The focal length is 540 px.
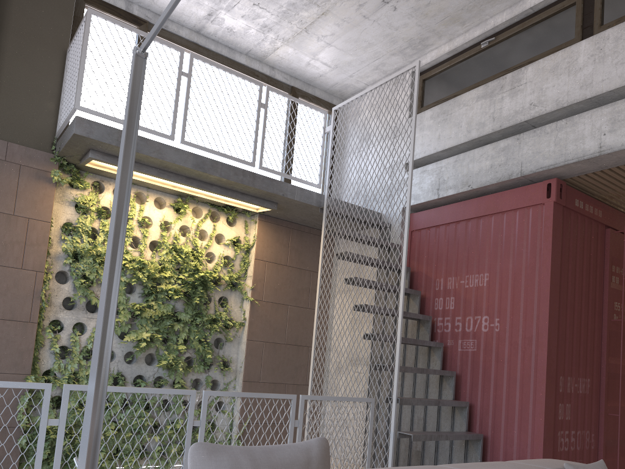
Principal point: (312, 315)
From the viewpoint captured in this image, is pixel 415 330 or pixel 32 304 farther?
pixel 415 330

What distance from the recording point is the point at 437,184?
239 inches

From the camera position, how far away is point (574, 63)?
4.89 m

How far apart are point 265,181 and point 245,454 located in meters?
4.48

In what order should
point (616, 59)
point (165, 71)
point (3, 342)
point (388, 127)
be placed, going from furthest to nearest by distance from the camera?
point (388, 127) > point (165, 71) > point (3, 342) > point (616, 59)

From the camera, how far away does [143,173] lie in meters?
5.32

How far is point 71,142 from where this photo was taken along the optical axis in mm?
4877

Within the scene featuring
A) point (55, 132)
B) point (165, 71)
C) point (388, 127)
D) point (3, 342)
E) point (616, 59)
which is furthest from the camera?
point (388, 127)

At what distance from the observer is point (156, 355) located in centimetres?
603

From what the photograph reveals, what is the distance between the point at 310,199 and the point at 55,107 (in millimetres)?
2788

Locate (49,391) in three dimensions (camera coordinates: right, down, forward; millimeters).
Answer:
(-1660, 478, 3373)

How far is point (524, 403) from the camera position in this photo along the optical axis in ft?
16.4

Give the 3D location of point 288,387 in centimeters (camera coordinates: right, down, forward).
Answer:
(-31, 93, 685)

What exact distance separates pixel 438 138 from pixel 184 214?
3.07 metres

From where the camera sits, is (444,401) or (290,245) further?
(290,245)

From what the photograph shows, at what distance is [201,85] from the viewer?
21.3ft

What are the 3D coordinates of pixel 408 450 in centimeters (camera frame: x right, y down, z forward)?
(106, 150, 591)

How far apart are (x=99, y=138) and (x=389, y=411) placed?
13.6 feet

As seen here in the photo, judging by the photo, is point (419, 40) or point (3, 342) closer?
point (3, 342)

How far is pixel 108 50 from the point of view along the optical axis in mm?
5848

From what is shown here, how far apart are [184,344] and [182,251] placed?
1.09 m

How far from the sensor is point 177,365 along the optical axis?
5.98 m

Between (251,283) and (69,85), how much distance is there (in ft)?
9.24
